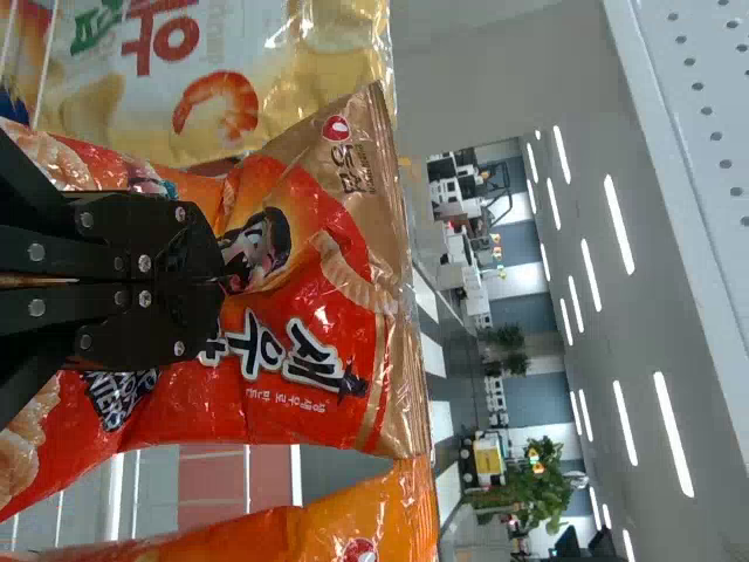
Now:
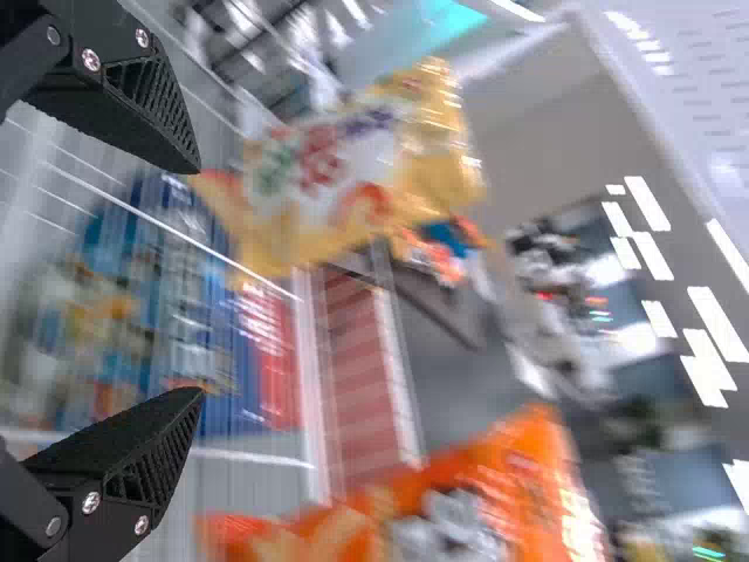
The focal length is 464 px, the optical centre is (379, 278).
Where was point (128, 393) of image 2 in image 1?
out of view
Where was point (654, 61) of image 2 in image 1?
out of view
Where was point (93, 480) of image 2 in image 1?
on the gripper
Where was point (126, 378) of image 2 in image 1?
out of view
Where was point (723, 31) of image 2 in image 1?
out of view
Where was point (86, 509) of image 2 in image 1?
on the gripper
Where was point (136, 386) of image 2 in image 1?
out of view
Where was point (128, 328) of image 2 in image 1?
out of view
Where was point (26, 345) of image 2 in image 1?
out of view
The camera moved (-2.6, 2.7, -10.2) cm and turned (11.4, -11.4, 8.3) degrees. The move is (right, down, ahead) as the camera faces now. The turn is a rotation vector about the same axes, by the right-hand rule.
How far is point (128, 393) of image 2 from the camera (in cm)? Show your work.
Match in image 1: out of view, so can't triangulate
Estimated depth ~ 37.0 cm
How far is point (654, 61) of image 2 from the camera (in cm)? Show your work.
Match in image 1: out of view, so can't triangulate
Estimated depth ~ 36.7 cm
